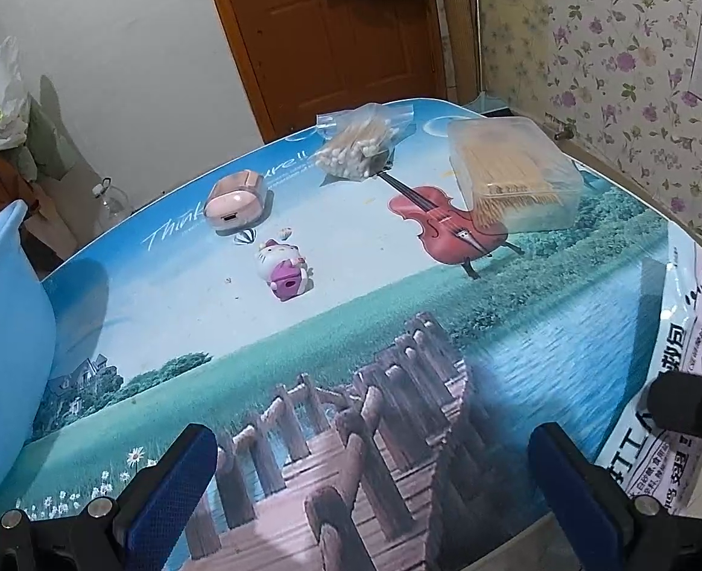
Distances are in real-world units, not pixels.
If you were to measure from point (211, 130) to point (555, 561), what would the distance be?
1.676 metres

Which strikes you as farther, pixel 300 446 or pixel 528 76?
pixel 528 76

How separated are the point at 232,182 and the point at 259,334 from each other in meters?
0.120

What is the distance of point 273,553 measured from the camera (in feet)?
0.329

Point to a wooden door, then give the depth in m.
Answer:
[336,19], 1.259 m

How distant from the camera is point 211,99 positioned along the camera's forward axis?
4.366 feet

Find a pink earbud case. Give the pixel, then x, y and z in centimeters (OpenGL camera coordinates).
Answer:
(237, 203), at (-7.3, 5.3, -22.7)

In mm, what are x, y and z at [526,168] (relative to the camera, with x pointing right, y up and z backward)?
(94, 66, -179)

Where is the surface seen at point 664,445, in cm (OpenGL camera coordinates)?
(11.5, -5.6, -9.0)

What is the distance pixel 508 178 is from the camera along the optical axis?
0.178 meters

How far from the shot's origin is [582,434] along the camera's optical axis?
0.104 metres

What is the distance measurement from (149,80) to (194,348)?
1.500 meters

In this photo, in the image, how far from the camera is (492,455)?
109 mm

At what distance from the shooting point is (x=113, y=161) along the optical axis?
130.1 cm

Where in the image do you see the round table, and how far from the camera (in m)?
(348, 393), 0.139 m

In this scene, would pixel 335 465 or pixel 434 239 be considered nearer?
pixel 335 465

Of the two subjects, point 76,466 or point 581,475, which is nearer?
point 581,475

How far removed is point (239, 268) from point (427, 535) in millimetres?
172

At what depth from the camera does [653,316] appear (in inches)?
4.99

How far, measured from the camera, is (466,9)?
1.168 m
